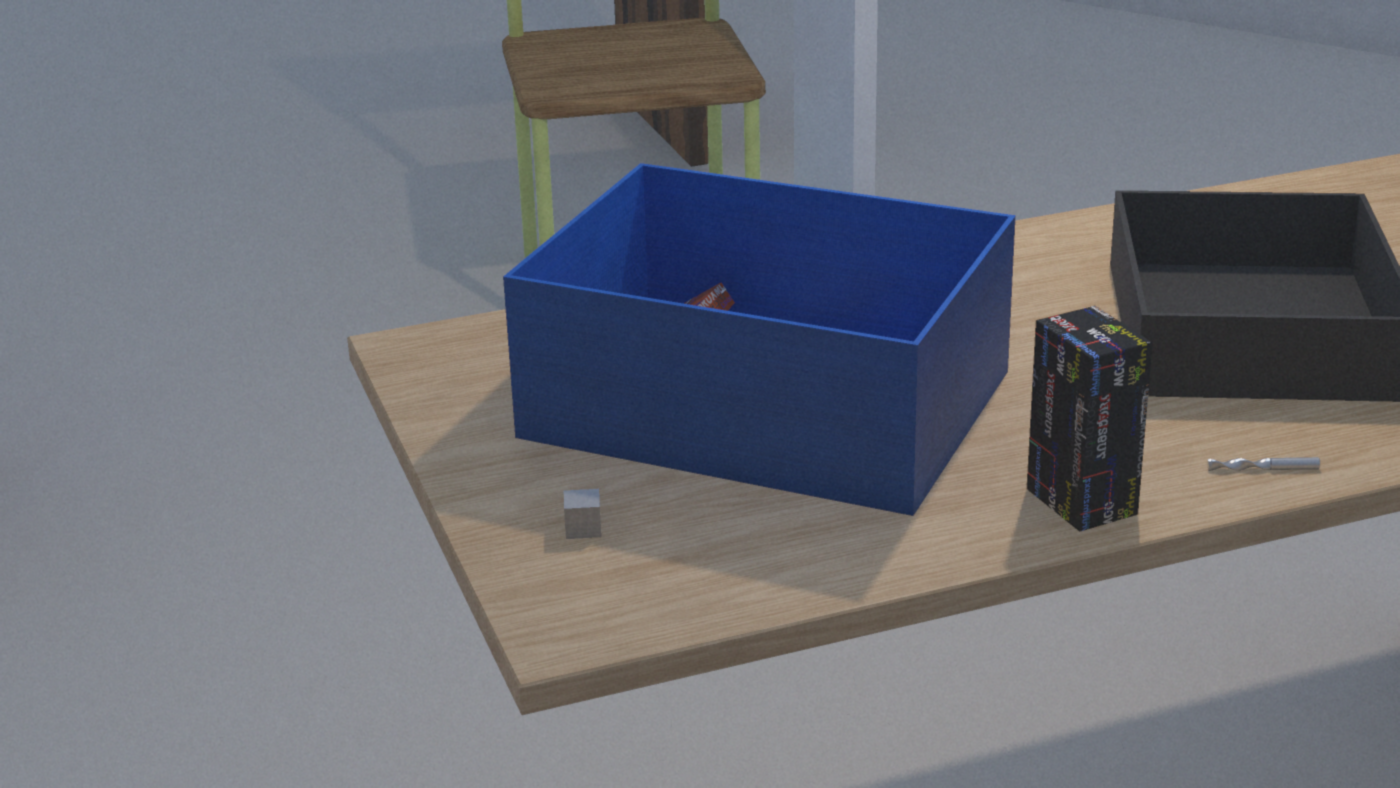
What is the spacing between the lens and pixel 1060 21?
214.91 inches

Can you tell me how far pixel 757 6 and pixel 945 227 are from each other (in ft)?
12.08

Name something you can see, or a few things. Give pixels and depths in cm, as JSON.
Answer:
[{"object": "cube", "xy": [582, 513], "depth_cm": 183.7}, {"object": "box", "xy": [1088, 417], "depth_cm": 178.4}]

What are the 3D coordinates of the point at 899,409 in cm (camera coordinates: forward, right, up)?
(182.4, 17.3, -1.3)

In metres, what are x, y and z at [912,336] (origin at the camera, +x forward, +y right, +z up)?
(2.130, 0.215, 0.058)

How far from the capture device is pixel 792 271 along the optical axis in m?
2.15

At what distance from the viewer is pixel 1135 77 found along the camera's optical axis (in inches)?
199.38

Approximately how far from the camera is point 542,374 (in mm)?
1966

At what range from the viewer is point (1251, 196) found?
89.53 inches

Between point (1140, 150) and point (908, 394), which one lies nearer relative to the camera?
point (908, 394)

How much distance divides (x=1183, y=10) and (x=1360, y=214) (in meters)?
3.31

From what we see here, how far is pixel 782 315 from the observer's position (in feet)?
7.16

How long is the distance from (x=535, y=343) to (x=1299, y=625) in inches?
59.18

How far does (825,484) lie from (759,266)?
35.2cm

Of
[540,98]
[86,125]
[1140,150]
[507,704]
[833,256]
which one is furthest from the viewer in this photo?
[86,125]

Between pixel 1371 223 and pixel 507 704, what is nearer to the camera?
pixel 1371 223

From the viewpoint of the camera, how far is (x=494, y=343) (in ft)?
7.20

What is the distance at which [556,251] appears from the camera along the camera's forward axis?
201.7 cm
